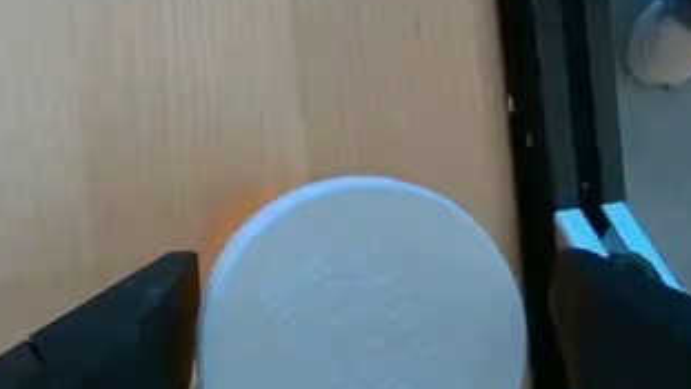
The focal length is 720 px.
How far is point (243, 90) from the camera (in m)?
0.156
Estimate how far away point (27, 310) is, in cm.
14.8
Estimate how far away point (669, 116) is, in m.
1.091
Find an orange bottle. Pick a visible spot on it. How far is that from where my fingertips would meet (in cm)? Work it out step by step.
Where the fingertips would meet: pixel (367, 289), depth ≈ 11.0 cm
Orange bottle: pixel (361, 345), depth ≈ 9.2 cm
Ahead = object depth − fingertip depth = 9.2 − 11.0 = -1.8 cm
Right of the fingertips ≈ -0.2 cm
Down from the fingertips ≈ 0.4 cm
Distance = √(ahead² + right² + down²) = √((-1.8)² + (-0.2)² + 0.4²) = 1.9 cm
